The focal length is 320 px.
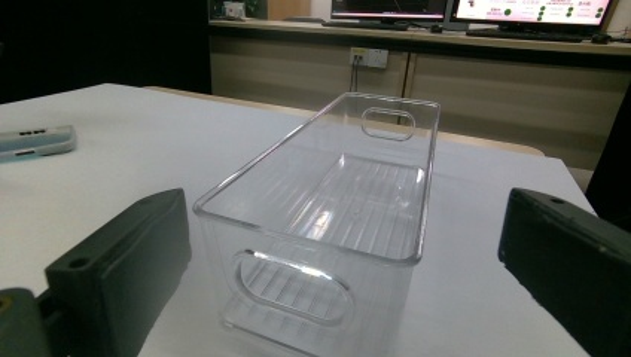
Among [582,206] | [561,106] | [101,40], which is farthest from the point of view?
[561,106]

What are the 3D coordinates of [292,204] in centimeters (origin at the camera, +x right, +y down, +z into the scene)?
(-1.8, 2.2, 26.3)

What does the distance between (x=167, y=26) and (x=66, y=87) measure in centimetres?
50.0

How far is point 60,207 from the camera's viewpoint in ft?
0.876

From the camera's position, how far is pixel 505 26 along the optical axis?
4.906ft

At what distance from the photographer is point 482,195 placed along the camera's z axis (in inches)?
12.20

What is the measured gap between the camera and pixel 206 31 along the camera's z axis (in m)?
1.329

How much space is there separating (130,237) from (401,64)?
1.542 m

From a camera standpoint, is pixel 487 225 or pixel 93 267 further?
pixel 487 225

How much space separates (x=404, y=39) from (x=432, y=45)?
9.4 cm

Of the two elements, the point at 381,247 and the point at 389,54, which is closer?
the point at 381,247

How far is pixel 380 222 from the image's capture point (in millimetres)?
267

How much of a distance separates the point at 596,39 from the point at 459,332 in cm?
169.4

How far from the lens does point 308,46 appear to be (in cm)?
154.1

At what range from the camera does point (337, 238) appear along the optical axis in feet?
0.808

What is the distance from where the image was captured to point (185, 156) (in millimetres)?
362

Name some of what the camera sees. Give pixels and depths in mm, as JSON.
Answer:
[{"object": "bin", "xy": [328, 223], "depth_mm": 261}]

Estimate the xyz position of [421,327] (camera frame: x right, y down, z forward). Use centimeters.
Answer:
(6.0, 8.5, 18.2)
